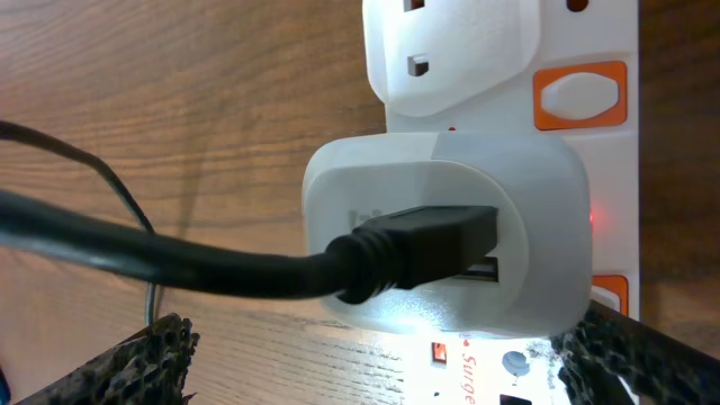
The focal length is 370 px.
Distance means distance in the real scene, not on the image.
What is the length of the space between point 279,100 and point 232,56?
0.121 feet

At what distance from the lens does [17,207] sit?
33mm

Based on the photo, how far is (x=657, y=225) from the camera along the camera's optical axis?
10.4 centimetres

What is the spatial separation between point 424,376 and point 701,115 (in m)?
0.109

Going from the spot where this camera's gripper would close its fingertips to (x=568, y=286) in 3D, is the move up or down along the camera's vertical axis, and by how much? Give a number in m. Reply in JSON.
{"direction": "up", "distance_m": 0.019}

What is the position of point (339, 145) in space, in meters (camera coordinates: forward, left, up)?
(0.091, 0.004, 0.014)

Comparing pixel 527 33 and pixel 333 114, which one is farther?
pixel 333 114

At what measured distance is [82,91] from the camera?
24.5 cm

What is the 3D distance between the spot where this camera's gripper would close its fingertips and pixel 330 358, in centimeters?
8.5

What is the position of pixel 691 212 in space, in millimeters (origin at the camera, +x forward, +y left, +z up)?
(101, -93, -3)

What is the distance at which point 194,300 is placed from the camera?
0.700 ft

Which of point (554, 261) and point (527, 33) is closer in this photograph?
point (554, 261)

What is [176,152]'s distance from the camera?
205mm

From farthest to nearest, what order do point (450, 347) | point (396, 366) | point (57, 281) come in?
point (57, 281), point (396, 366), point (450, 347)

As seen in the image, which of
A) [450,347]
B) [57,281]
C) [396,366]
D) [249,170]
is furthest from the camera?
[57,281]

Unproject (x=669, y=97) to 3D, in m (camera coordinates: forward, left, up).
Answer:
(0.100, -0.087, 0.029)

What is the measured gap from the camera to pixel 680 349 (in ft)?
0.221

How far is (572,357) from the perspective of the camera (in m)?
0.086

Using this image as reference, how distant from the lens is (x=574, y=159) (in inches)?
2.78

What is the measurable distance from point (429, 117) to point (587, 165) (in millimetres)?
43

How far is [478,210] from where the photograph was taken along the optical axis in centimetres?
6.5

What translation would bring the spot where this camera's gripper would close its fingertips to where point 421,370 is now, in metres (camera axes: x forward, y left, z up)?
(0.024, -0.021, -0.021)

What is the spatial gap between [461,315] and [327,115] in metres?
0.104

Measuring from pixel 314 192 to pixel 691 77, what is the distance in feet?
0.346

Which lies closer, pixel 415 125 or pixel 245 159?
pixel 415 125

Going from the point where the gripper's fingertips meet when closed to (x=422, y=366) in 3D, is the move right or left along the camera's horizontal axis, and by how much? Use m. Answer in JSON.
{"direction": "right", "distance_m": 0.022}

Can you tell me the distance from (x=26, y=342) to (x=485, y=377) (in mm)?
439
